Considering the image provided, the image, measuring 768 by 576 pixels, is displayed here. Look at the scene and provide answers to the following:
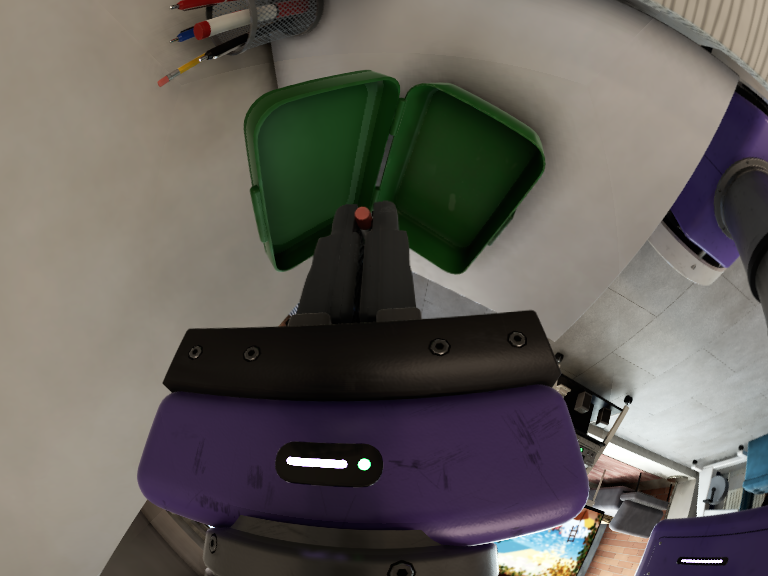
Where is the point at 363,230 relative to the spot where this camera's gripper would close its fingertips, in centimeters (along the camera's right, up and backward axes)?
(-0.2, -0.5, 1.7)

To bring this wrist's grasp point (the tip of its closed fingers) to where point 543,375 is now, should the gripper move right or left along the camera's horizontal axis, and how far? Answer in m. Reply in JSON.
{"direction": "right", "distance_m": 0.040}

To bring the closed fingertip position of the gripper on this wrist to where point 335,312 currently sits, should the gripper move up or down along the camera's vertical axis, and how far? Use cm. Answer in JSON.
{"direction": "down", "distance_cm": 3.8}

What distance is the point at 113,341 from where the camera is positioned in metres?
0.275

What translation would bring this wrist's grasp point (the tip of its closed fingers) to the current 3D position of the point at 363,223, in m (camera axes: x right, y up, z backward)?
(-0.001, -0.004, 0.025)

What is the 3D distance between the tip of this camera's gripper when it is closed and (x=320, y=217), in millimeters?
218

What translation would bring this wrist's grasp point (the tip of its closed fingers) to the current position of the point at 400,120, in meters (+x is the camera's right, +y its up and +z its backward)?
(0.023, 0.126, -0.100)

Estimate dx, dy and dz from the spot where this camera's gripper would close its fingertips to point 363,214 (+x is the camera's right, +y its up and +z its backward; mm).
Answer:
(-1, 0, 27)

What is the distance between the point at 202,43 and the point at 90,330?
14.22 inches

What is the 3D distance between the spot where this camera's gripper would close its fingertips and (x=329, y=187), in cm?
19.1

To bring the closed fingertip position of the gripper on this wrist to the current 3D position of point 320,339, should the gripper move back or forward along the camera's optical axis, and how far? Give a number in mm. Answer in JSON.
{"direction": "back", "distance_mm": 83}

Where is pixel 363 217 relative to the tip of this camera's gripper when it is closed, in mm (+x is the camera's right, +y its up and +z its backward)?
(-1, -2, 27)

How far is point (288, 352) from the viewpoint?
65 mm

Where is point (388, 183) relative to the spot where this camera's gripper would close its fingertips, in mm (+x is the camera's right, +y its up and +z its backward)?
(13, 92, -190)

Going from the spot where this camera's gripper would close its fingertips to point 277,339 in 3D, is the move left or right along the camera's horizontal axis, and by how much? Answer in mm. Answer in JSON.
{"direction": "left", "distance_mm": 18}

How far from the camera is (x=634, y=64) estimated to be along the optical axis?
0.126 m

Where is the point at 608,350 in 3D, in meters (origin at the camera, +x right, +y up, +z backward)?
(1.172, -0.326, -1.237)

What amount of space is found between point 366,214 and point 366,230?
0.011 m

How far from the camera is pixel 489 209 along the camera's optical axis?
318mm
